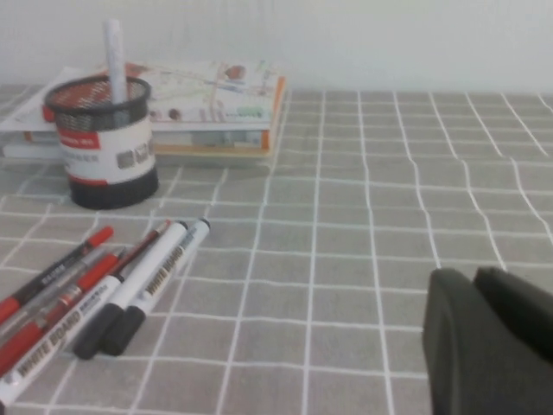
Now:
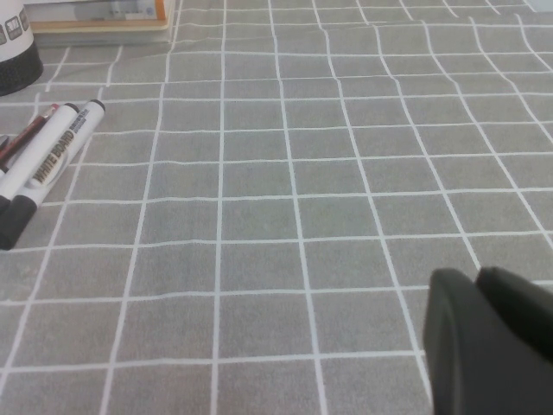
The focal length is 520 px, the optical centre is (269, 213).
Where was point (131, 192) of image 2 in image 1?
[228, 308]
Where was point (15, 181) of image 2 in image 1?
[129, 292]
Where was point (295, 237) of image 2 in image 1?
[382, 371]
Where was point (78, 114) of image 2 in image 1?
[187, 232]
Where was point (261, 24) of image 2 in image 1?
[353, 153]
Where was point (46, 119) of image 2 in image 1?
[159, 234]
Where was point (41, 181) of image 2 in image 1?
[151, 293]
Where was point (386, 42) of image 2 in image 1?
[475, 177]
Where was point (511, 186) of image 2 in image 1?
out of view
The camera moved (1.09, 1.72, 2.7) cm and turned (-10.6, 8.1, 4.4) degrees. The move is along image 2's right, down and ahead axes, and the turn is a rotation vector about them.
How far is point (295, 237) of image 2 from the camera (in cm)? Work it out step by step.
In image 1: (382, 371)
Lens distortion: small
Without the rotation = (382, 371) rotated by (10.6, -8.1, -4.4) degrees = (312, 262)
Disparity in y = 262 - 237 = 25 px
Pixels from centre = 262 - 213 = 49 px
Depth = (focal length × move down - pixels from centre × move ahead) / disparity = (520 × 1.72 - 49 × 2.7) / 25 = (894.4 - 132.3) / 25 = 762.1 / 25 = 30.5 cm
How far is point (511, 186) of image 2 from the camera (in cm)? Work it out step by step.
In image 1: out of view, so can't triangulate
Estimated depth ≈ 34.6 cm
